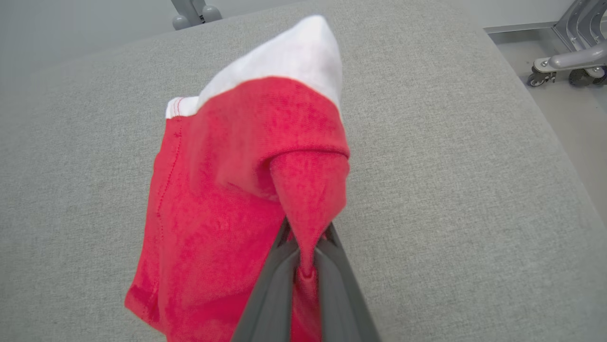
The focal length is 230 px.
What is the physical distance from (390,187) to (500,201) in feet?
0.26

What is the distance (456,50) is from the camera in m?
0.24

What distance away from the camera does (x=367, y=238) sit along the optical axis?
0.539 feet

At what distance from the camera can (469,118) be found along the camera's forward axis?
0.20 m

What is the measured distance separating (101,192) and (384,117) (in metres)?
0.26

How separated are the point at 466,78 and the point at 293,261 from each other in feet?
0.82

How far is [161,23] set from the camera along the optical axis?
0.53 meters

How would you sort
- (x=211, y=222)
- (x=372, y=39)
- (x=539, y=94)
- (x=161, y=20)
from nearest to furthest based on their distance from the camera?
1. (x=211, y=222)
2. (x=372, y=39)
3. (x=161, y=20)
4. (x=539, y=94)

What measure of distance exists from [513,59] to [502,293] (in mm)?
818

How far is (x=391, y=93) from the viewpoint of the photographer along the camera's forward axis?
219mm

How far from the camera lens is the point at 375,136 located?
19.9 centimetres

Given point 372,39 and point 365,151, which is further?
point 372,39

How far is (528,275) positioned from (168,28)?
28.66 inches

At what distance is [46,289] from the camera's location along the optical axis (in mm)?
172

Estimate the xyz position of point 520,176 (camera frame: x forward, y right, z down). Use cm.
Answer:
(17.3, 16.8, 0.5)

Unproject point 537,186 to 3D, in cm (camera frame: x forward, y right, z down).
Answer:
(16.8, 17.8, 1.2)

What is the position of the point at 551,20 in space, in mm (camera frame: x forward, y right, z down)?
(653, 763, -457)

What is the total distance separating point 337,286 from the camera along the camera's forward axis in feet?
0.19

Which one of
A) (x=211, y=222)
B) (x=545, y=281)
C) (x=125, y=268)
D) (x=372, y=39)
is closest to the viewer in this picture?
(x=211, y=222)

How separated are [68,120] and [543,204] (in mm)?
450

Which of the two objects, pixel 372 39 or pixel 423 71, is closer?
pixel 423 71

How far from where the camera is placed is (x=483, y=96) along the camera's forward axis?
8.22 inches

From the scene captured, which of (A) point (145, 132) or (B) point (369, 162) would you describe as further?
(A) point (145, 132)
